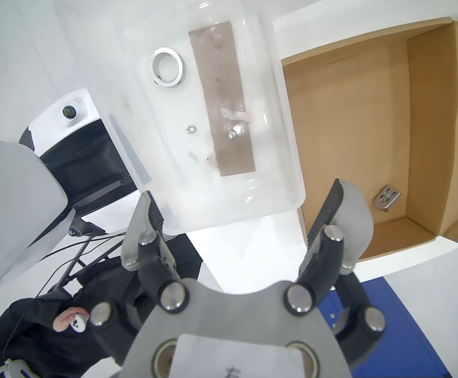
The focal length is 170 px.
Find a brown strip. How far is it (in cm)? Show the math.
Pixel: (221, 97)
Edges: (209, 26), (241, 173)
Apparent size = √((241 − 209)² + (173 − 26)²) = 150 px
Physical size ≈ 21.4 cm
Depth = focal length × physical size ÷ apparent size = 170 × 21.4 ÷ 150 = 24.3 cm
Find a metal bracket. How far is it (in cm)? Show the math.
Pixel: (386, 197)
Edges: (377, 208), (393, 188)
Apparent size = √((393 − 377)² + (208 − 188)²) = 26 px
Physical size ≈ 4.2 cm
Depth = focal length × physical size ÷ apparent size = 170 × 4.2 ÷ 26 = 27.5 cm
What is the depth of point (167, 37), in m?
0.223
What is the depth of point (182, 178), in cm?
30.5
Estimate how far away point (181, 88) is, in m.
0.249
